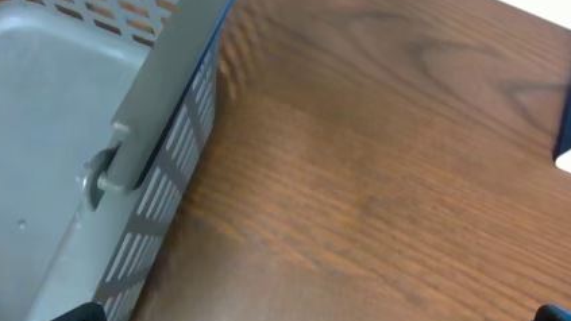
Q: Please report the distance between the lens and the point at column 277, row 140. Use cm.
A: 44.0
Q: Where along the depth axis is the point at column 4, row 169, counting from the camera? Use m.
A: 0.400
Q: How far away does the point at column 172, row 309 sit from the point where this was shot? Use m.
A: 0.399
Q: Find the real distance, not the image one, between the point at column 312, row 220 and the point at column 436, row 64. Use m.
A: 0.218
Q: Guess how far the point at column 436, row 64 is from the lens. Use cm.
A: 46.8
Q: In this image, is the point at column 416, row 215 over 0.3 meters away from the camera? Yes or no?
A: yes
